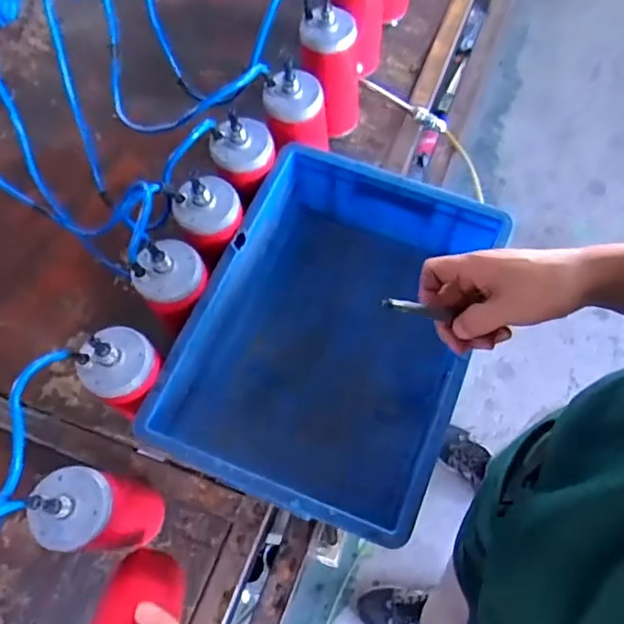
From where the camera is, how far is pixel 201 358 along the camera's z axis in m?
0.675

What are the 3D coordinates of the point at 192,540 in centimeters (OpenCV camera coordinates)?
(-14.1, 26.9, 65.3)

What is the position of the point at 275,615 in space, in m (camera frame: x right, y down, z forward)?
(-0.042, 0.343, 0.618)

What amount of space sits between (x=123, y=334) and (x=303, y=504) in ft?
0.817

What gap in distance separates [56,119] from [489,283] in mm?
734

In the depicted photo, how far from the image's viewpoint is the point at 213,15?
1.026 metres

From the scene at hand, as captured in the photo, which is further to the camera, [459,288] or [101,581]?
[101,581]

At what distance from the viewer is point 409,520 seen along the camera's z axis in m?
0.512

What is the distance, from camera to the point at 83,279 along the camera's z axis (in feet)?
2.623

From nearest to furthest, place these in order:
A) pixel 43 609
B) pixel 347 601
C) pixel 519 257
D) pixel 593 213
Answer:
1. pixel 519 257
2. pixel 43 609
3. pixel 347 601
4. pixel 593 213

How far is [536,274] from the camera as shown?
45.0cm

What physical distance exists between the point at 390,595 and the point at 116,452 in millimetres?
834

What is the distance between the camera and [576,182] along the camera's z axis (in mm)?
1668

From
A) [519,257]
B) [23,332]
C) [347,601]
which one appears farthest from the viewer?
[347,601]

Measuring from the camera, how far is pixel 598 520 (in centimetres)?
31.1

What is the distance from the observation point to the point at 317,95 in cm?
69.6

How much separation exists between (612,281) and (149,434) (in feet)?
1.488

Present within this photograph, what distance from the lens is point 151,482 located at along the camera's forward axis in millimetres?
678

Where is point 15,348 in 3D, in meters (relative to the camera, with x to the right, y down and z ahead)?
(-0.402, 0.050, 0.778)

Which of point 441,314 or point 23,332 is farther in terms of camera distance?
point 23,332

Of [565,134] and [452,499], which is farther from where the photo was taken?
[565,134]

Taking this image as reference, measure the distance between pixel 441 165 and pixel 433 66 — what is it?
195 mm

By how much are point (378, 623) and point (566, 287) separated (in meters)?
1.106
